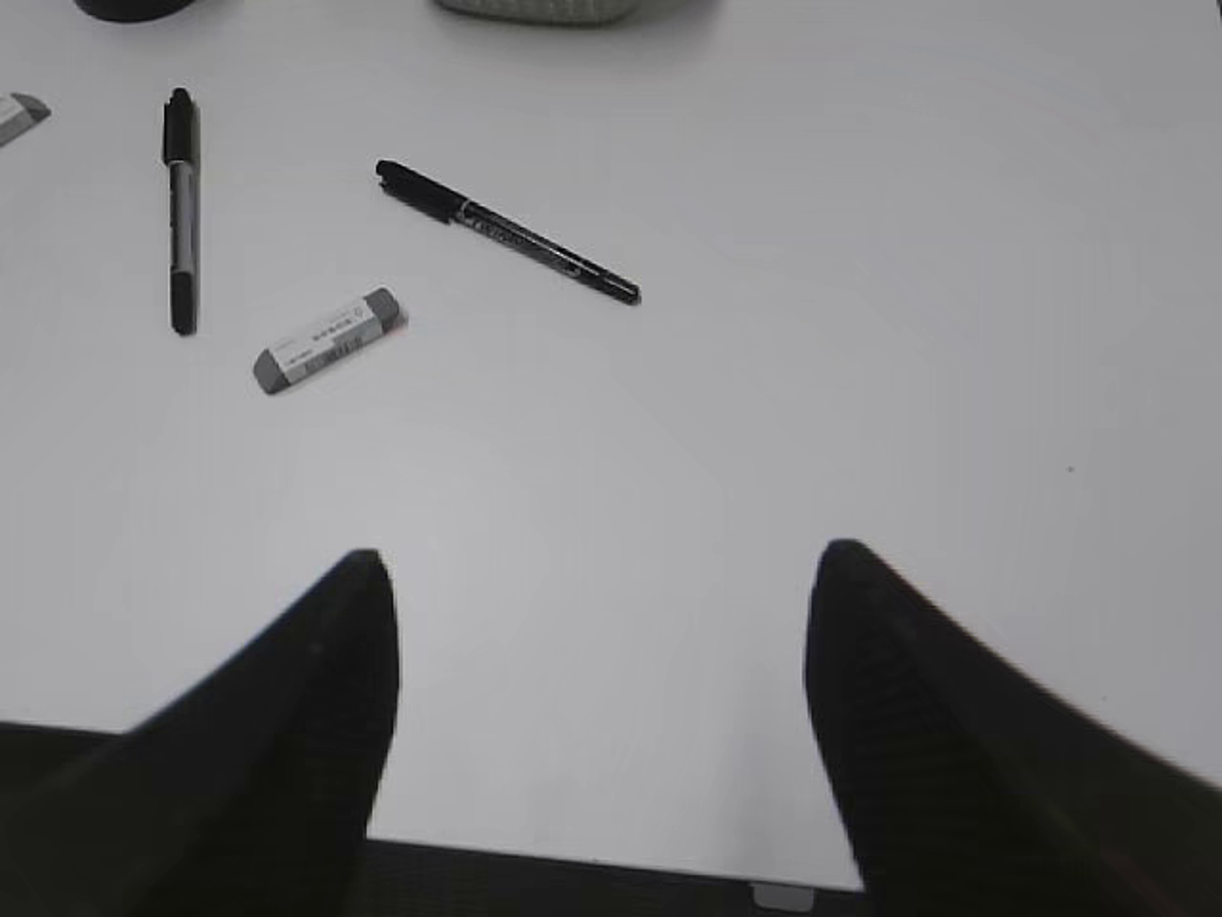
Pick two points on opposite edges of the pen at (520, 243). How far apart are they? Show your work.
Actual span ≈ 13.8 cm
Edges: (377, 171), (640, 303)
Span in the image = √((640 − 377)² + (303 − 171)²) = 294 px
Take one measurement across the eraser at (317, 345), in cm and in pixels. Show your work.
Actual span ≈ 6.6 cm
Edges: (256, 380), (398, 302)
Span in the image = √((398 − 256)² + (380 − 302)²) = 162 px
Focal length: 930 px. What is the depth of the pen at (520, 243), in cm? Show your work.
Depth = focal length × actual span ÷ span in the image = 930 × 13.8 ÷ 294 = 43.7 cm
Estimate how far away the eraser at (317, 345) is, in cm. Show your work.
Depth = focal length × actual span ÷ span in the image = 930 × 6.6 ÷ 162 = 37.9 cm
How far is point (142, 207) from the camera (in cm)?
43.3
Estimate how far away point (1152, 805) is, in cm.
6.7
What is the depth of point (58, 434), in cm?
37.9
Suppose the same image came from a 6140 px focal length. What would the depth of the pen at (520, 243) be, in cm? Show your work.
Depth = focal length × actual span ÷ span in the image = 6140 × 13.8 ÷ 294 = 288.2 cm
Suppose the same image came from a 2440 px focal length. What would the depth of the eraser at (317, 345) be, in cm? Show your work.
Depth = focal length × actual span ÷ span in the image = 2440 × 6.6 ÷ 162 = 99.4 cm
